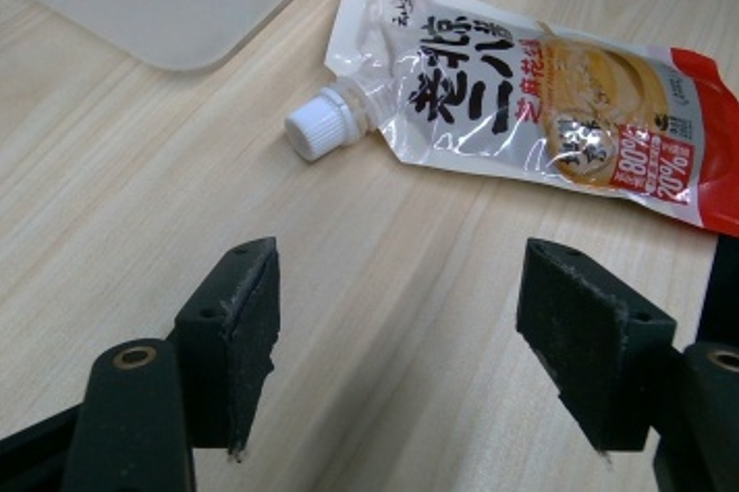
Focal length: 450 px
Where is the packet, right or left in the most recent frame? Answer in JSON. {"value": "right"}
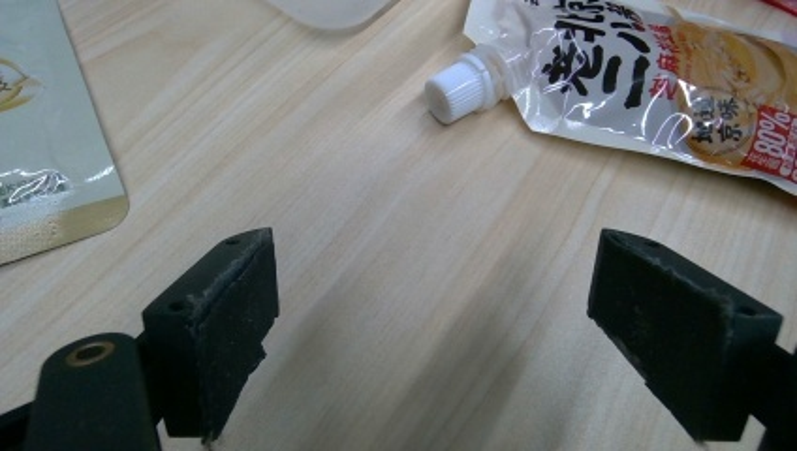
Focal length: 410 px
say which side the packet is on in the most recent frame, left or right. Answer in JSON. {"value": "left"}
